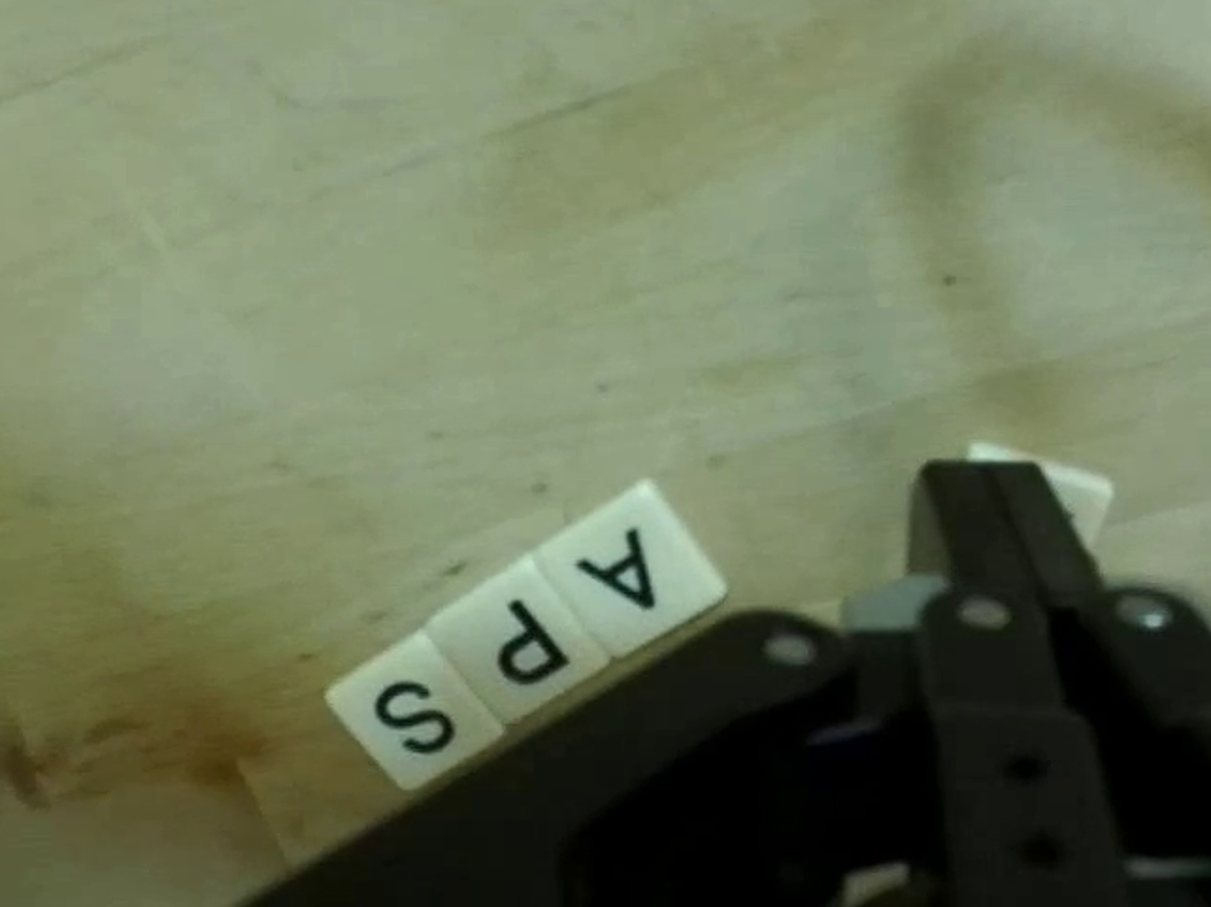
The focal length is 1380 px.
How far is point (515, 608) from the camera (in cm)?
18.4
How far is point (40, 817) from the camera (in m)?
0.206
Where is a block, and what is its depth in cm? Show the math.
Location: (634, 576)
Endpoints: (576, 612), (689, 532)
Size in the image = √((689 − 576)² + (612 − 532)²) = 138 px
Actual size ≈ 1.9 cm
Distance = focal length × actual size / size in the image = 1380 × 1.9 / 138 = 19.0 cm
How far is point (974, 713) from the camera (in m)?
0.104
